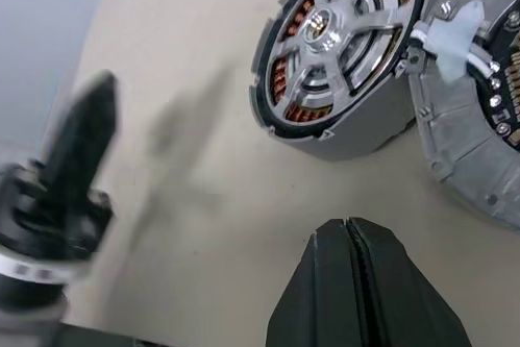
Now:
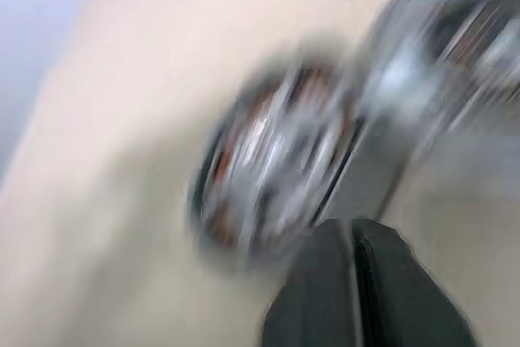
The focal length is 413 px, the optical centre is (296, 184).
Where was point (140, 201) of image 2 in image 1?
[204, 118]
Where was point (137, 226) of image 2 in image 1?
[203, 141]
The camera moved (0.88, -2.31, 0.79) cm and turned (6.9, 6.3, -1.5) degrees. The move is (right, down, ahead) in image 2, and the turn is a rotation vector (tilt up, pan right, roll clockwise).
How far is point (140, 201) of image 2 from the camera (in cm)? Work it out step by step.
In image 1: (204, 118)
Lens distortion: small
With the camera's turn undone = (204, 118) rotated by (-6.9, -6.3, 1.5) degrees = (158, 164)
Shift in y = 164 - 201 = -37 px
Pixels from centre = 164 - 184 = -20 px
Depth = (focal length × move down - pixels from centre × move ahead) / shift = (413 × (-2.31) - (-20) × 0.79) / (-37) = (-954.03 - (-15.8)) / (-37) = -938.23 / (-37) = 25.4 cm
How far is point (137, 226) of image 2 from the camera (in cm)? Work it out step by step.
In image 1: (203, 141)
Lens distortion: small
With the camera's turn undone = (203, 141) rotated by (-6.9, -6.3, 1.5) degrees = (155, 187)
Shift in y = 187 - 226 = -39 px
Pixels from centre = 187 - 184 = 3 px
Depth = (focal length × move down - pixels from centre × move ahead) / shift = (413 × (-2.31) - 3 × 0.79) / (-39) = (-954.03 - 2.37) / (-39) = -956.4 / (-39) = 24.5 cm
